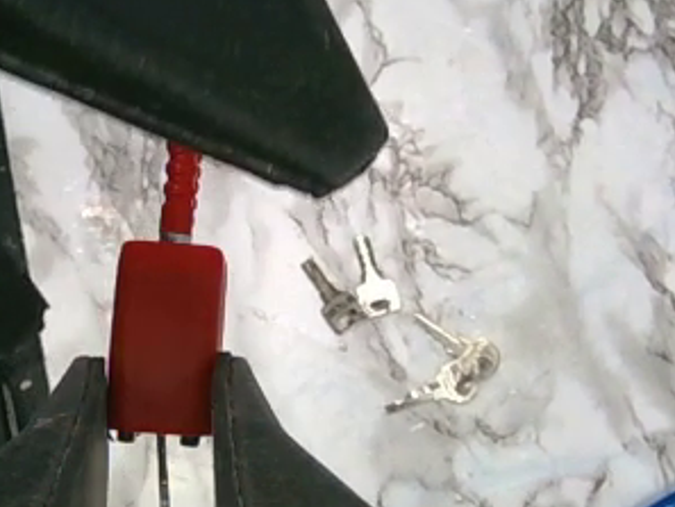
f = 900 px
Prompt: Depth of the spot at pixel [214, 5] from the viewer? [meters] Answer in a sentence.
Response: Measured from the camera, the spot at pixel [214, 5] is 0.089m away.

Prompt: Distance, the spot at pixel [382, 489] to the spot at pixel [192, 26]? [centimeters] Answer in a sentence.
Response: A string stretched from the spot at pixel [382, 489] to the spot at pixel [192, 26] would measure 35.8cm.

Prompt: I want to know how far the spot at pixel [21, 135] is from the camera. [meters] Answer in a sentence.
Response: The range from the camera to the spot at pixel [21, 135] is 0.480m.

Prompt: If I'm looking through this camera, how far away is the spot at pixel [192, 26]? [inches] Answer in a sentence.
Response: The distance from the camera to the spot at pixel [192, 26] is 3.4in.

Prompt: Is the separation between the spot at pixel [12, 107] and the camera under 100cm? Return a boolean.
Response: true

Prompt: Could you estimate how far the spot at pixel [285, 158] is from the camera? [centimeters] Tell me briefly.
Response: The spot at pixel [285, 158] is at a depth of 9.6cm.

